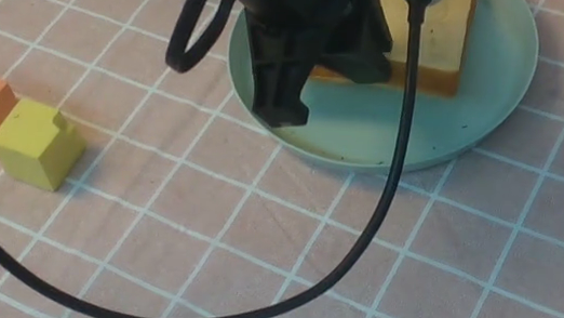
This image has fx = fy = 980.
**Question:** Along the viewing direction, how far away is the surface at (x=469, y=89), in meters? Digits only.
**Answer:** 0.587

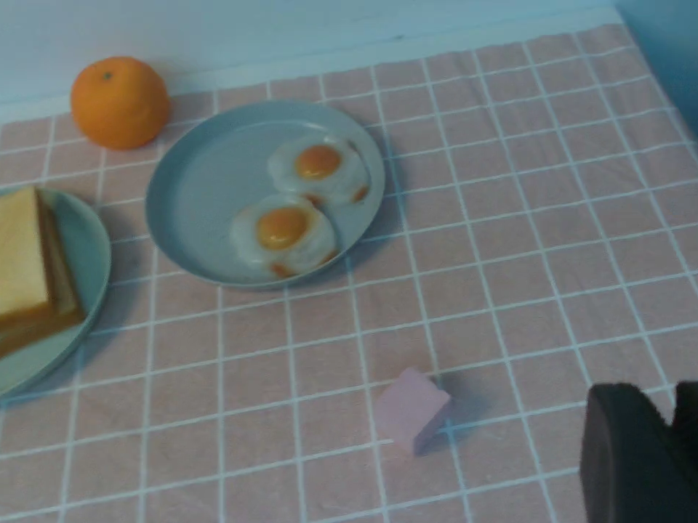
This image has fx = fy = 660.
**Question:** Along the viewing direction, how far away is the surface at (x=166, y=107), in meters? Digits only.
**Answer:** 0.584

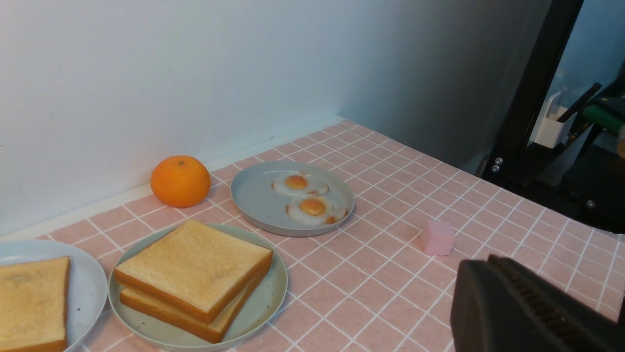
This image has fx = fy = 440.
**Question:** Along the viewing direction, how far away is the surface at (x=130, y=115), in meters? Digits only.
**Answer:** 0.603

